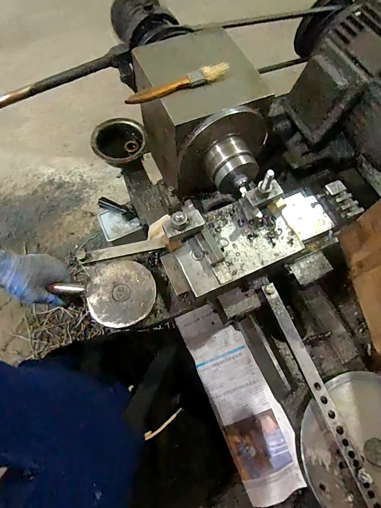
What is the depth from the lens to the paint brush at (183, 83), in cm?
39.0
